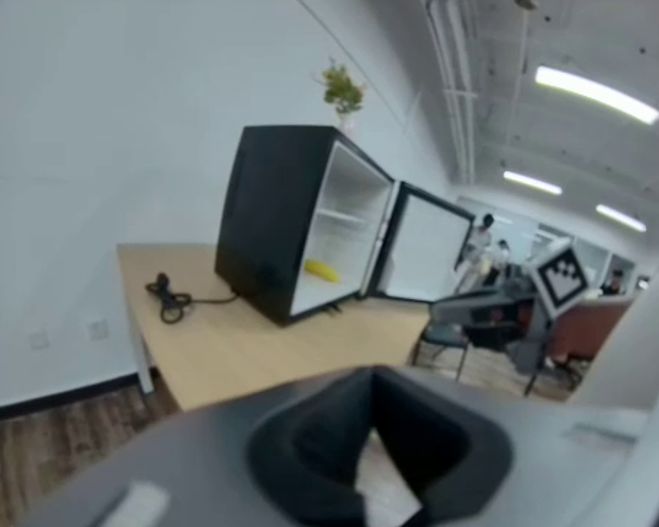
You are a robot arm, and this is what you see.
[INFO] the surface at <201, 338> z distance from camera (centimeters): 43.7
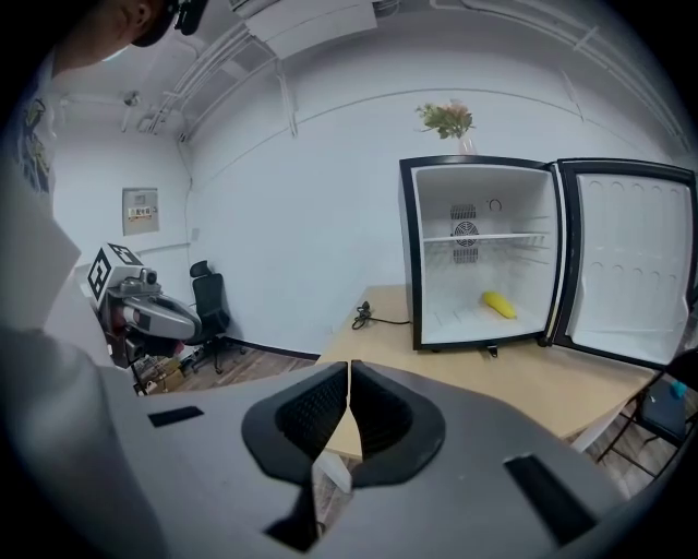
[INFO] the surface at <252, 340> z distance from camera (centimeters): 169.8
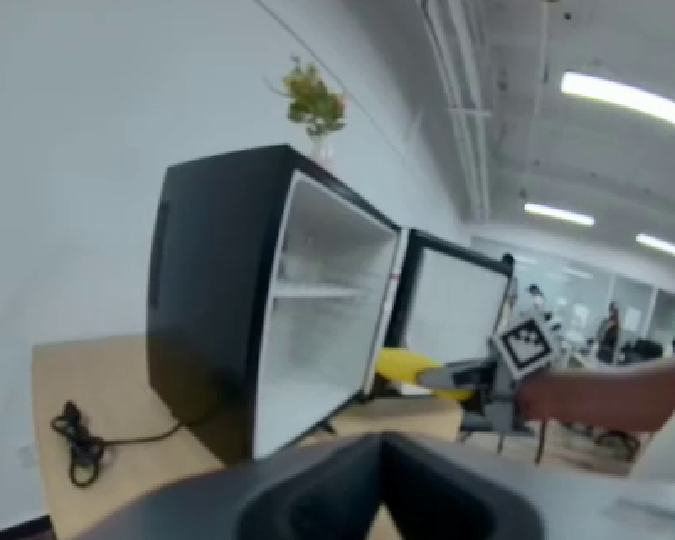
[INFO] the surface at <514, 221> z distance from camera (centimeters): 475.6
